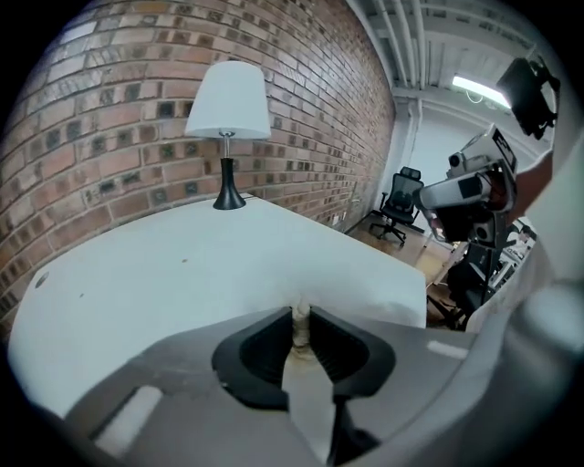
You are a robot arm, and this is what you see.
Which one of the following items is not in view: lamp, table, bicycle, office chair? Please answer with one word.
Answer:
Bicycle
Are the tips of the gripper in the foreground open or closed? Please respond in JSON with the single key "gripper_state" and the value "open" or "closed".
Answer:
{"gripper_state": "closed"}
Judge whether the white-shaded lamp at <229, 129> lies more than 10 centimeters away from the camera. Return a boolean.
Answer:
true
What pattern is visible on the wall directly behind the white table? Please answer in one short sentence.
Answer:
The wall has a pattern of reddish-brown bricks separated by lighter mortar lines.
Distance of the spot at <300, 333> from the lens in centimeters? Digits only.
Answer:
10.0
